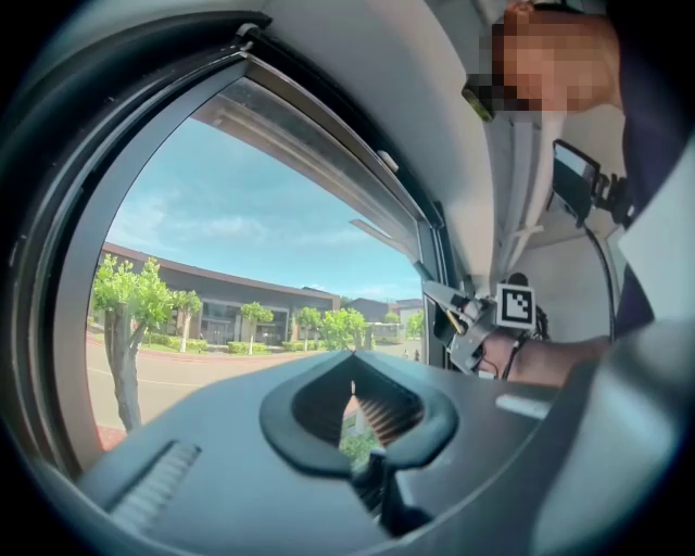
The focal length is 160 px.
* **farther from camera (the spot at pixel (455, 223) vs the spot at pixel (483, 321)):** the spot at pixel (455, 223)
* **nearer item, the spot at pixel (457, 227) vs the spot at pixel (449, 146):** the spot at pixel (449, 146)
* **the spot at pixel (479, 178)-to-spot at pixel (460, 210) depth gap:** 197 millimeters
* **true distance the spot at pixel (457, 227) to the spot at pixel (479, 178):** 371 millimeters
